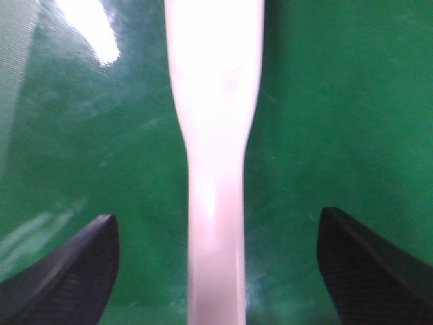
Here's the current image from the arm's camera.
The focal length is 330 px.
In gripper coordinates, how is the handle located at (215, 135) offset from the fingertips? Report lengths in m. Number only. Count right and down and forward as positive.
0.000, -0.027, 0.034
